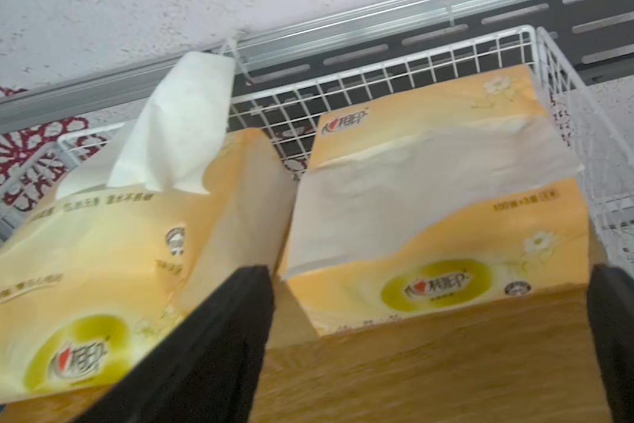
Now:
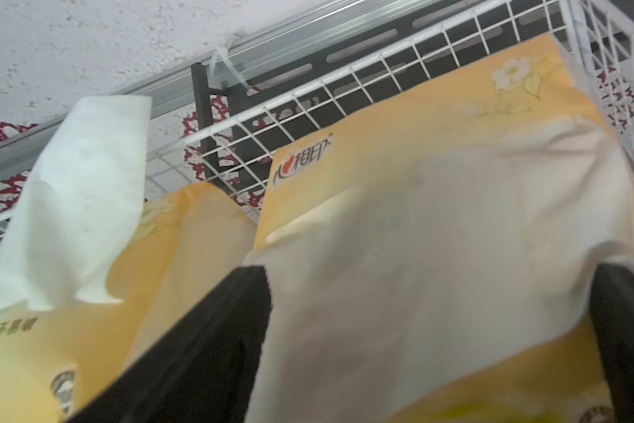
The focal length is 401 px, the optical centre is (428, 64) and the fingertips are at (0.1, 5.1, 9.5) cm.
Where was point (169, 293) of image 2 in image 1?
[238, 196]
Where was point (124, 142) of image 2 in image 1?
[216, 88]
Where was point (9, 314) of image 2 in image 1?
[132, 189]
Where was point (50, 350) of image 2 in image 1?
[165, 214]
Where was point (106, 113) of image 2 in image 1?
[205, 65]
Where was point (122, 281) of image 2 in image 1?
[210, 181]
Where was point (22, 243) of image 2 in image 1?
[144, 142]
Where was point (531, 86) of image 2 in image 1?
[508, 94]
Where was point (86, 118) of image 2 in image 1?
[192, 66]
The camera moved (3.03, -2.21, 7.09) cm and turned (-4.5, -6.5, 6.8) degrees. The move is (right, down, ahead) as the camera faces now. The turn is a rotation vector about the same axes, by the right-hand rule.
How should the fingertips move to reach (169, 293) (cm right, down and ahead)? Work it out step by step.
In image 1: (238, 196)
Lens distortion: small
Corrected for the turn = (238, 196) rotated by (4.5, 6.5, -6.8) degrees = (308, 175)
Parallax in x = 308 - 169 = 139 px
Pixels from centre = 308 - 428 = -120 px
Depth = (focal length * move right - pixels from centre * move ahead) / parallax = (401 * 3.03 - (-120) * 7.09) / 139 = (1215.03 - (-850.8)) / 139 = 2065.83 / 139 = 14.9 cm
Right of the camera ≈ -9.7 cm
Down from the camera ≈ 8.0 cm
Offset = (right, down, depth) - fingertips = (-9.7, 8.0, 14.9) - (0.1, 5.1, 9.5) = (-9.8, 2.9, 5.4) cm
Would closing now pinch that exact spot? no
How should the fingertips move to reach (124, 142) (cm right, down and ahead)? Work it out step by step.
In image 1: (216, 88)
Lens distortion: small
Corrected for the turn = (216, 88) rotated by (4.5, 6.5, -6.8) degrees = (274, 77)
Parallax in x = 274 - 124 = 150 px
Pixels from centre = 274 - 428 = -154 px
Depth = (focal length * move right - pixels from centre * move ahead) / parallax = (401 * 3.03 - (-154) * 7.09) / 150 = (1215.03 - (-1091.86)) / 150 = 2306.89 / 150 = 15.4 cm
Right of the camera ≈ -11.7 cm
Down from the camera ≈ 2.8 cm
Offset = (right, down, depth) - fingertips = (-11.7, 2.8, 15.4) - (0.1, 5.1, 9.5) = (-11.8, -2.3, 5.9) cm
Would closing now pinch that exact spot? no
